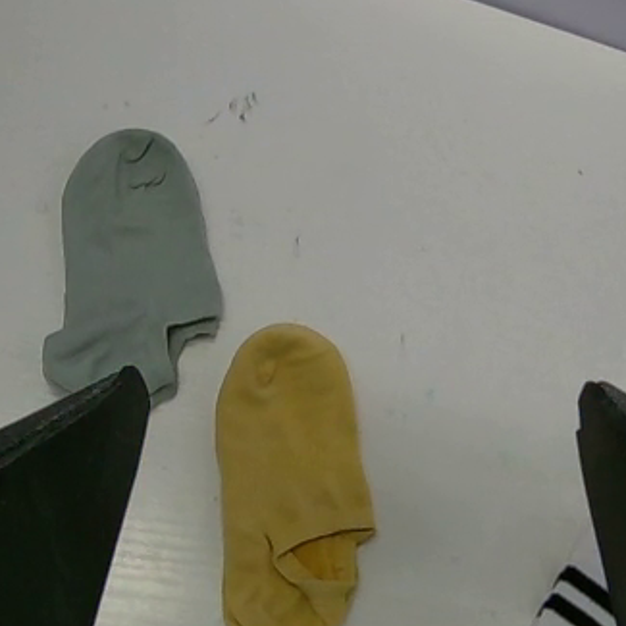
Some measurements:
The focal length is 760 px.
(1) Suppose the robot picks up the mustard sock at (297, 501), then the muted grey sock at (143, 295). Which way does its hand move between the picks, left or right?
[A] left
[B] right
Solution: [A] left
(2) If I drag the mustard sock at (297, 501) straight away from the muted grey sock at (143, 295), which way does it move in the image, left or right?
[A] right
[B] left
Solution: [A] right
